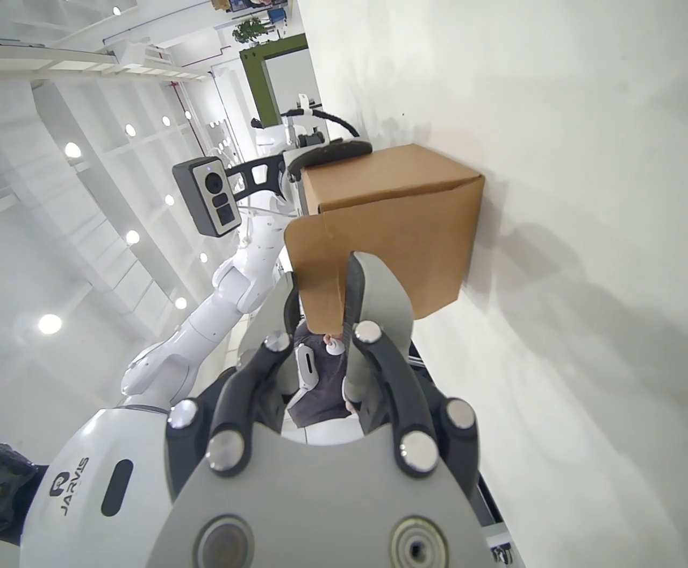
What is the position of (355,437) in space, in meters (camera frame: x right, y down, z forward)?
(0.036, 0.282, 0.413)

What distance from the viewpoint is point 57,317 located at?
10.914 feet

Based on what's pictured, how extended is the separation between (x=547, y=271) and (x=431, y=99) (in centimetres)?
10.9

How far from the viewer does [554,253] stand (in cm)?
8.6

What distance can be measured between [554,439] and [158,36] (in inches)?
285.21

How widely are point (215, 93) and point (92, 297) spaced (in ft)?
18.456

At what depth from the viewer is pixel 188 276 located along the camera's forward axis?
18.192ft

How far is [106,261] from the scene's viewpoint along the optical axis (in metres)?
4.079

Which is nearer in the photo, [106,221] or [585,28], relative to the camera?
[585,28]

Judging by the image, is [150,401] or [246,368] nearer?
[246,368]

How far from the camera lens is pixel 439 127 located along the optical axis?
0.138 meters

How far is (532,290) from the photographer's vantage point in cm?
10.2

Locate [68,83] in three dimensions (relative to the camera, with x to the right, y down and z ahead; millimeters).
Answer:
(-4336, -3008, 3736)

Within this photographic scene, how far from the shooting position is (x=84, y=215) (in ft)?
12.801

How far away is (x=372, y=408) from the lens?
0.256ft

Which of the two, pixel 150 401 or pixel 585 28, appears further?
pixel 150 401

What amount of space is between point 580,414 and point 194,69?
8.542 meters

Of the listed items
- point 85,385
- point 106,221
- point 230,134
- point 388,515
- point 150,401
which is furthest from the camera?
point 230,134

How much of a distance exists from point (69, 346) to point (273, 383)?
5.085m

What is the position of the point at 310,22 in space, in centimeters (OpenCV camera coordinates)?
(-3.7, -38.9, 38.6)

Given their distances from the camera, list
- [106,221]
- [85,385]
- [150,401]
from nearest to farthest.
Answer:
[150,401]
[85,385]
[106,221]

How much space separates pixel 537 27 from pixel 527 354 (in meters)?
0.128

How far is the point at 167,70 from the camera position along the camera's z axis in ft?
17.490
